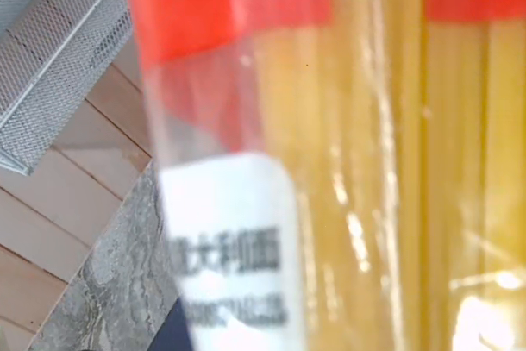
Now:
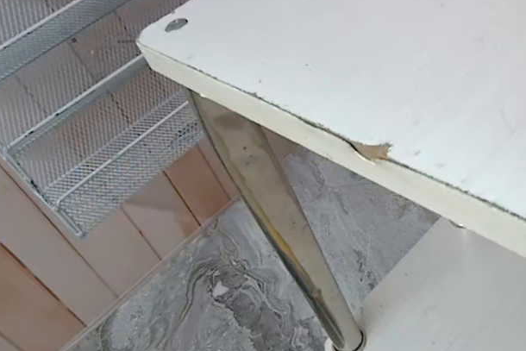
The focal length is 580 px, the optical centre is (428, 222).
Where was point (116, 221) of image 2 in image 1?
[62, 168]
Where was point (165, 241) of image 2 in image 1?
[119, 179]
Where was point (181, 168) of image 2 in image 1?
[109, 98]
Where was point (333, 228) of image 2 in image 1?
hidden
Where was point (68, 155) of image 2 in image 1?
out of view
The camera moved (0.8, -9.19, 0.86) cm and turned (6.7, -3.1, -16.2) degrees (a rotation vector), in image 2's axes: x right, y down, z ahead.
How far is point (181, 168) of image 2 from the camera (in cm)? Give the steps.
In image 1: (109, 98)
Lens distortion: small, but non-square pixels can throw off triangulation
Depth by eye ~ 76.6 cm
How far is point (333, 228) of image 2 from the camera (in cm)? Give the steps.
In image 1: hidden, so can't triangulate
Depth by eye ~ 70.0 cm
